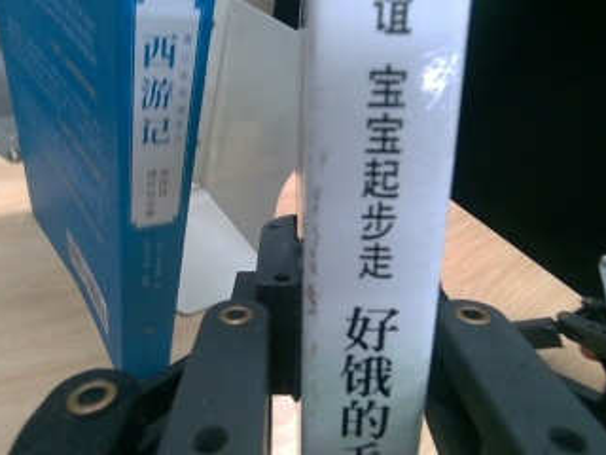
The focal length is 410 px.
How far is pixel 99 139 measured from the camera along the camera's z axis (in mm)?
149

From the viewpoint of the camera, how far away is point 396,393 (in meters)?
0.066

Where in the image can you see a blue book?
(112, 181)

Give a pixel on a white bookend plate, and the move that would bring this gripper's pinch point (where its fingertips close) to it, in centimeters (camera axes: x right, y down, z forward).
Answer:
(216, 249), offset (-7.6, 1.1, 21.9)

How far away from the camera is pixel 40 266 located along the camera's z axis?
0.273m

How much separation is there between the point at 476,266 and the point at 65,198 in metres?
0.376

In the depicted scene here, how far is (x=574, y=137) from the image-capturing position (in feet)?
1.910

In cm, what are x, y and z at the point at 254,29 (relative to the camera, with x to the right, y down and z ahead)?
(-3.4, -13.9, 28.5)

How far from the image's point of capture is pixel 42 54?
6.86 inches

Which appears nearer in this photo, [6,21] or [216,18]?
[6,21]

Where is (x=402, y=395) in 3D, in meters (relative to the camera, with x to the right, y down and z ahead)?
(0.016, 0.027, 0.066)

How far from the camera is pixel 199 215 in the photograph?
0.357 m

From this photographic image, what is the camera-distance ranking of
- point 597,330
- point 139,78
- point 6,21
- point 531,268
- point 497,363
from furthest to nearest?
1. point 531,268
2. point 597,330
3. point 6,21
4. point 139,78
5. point 497,363

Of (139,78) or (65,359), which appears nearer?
(139,78)

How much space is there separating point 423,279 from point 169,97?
0.351 feet

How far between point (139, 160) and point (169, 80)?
0.099ft

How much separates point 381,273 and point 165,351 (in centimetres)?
20.0

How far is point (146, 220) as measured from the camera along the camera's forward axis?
160mm

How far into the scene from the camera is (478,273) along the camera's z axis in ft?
1.372
